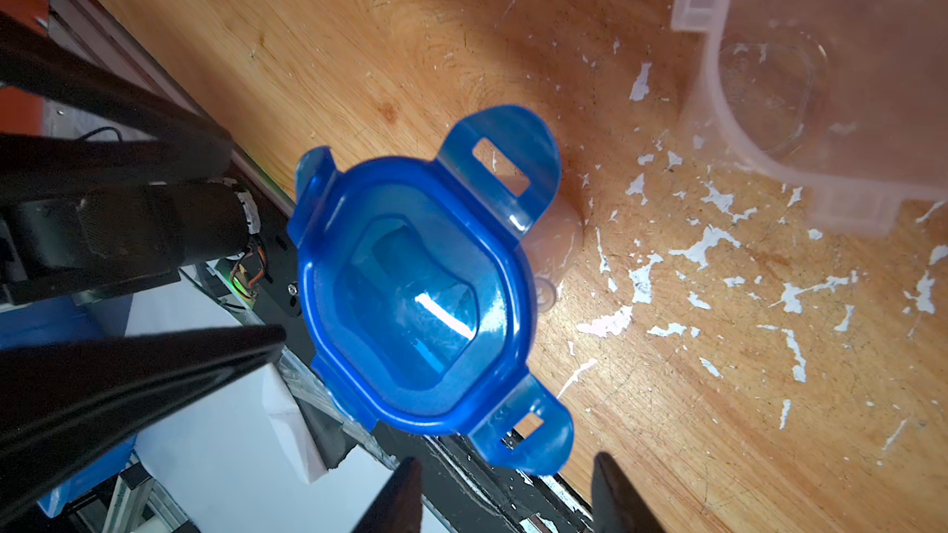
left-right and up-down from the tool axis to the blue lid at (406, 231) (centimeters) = left 3.1, up 4.9
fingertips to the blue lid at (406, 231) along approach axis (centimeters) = 3.8
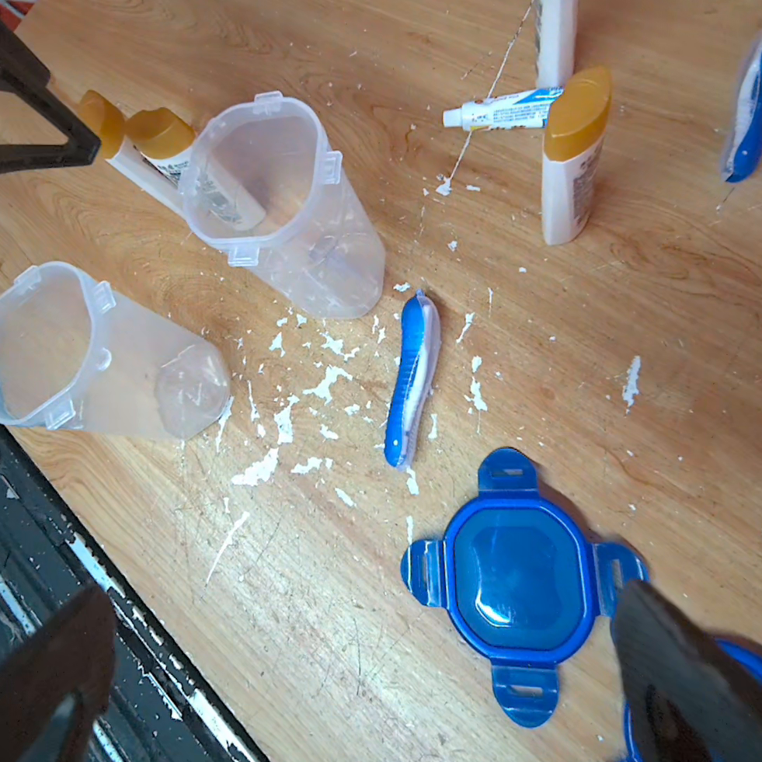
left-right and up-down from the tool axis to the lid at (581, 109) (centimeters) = right 9.6, up 5.9
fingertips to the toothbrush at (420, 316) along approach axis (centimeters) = 24.5
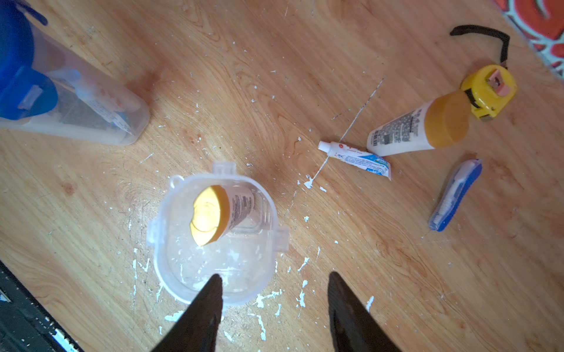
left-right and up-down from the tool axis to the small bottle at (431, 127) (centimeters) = right 13.0, up 4.5
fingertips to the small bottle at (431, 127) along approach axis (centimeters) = 10.2
